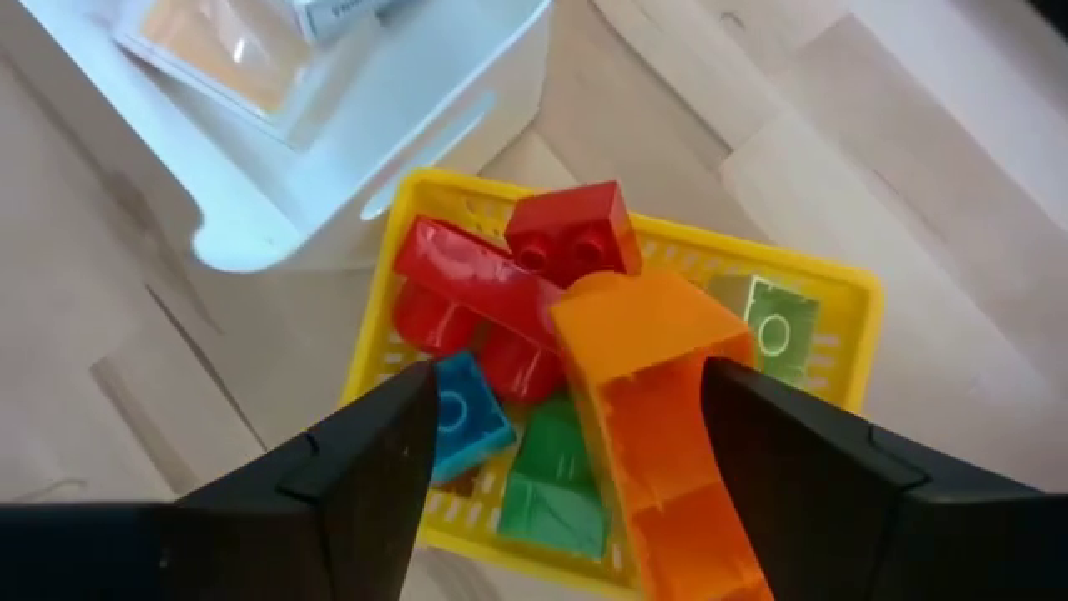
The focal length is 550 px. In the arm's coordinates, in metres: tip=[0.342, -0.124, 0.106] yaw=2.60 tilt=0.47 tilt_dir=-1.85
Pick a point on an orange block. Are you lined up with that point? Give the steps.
Orange block: pixel (654, 418)
Spot straight below the gripper: (582, 389)
Offset right in the image ≈ 0.013 m
Offset up in the image ≈ -0.005 m
Image right, in the arm's axes = (cos(yaw), sin(yaw)) = (cos(2.60), sin(2.60)) = (-0.857, 0.516)
Image up, in the arm's axes = (-sin(yaw), cos(yaw)) = (-0.516, -0.857)
Move = offset right × image right + offset up × image up = 0.013 × (-0.857, 0.516) + (-0.005) × (-0.516, -0.857) = (-0.009, 0.011) m
Target = tip + move = (0.342, -0.124) + (-0.009, 0.011) = (0.333, -0.113) m
Distance to move = √((-0.009)² + 0.011²) = 0.014 m
Lined up (within 0.02 m)? 0.014 < 0.02, so yes
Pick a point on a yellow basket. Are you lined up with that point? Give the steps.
Yellow basket: pixel (843, 287)
Spot straight below the gripper: (582, 389)
Offset right in the image ≈ 0.076 m
Offset up in the image ≈ 0.027 m
Image right, in the arm's axes = (cos(yaw), sin(yaw)) = (cos(2.60), sin(2.60)) = (-0.857, 0.516)
Image up, in the arm's axes = (-sin(yaw), cos(yaw)) = (-0.516, -0.857)
Move = offset right × image right + offset up × image up = 0.076 × (-0.857, 0.516) + 0.027 × (-0.516, -0.857) = (-0.079, 0.016) m
Target = tip + move = (0.342, -0.124) + (-0.079, 0.016) = (0.263, -0.108) m
Distance to move = √((-0.079)² + 0.016²) = 0.081 m
Lined up (within 0.02 m)? 0.081 ≥ 0.02, so no
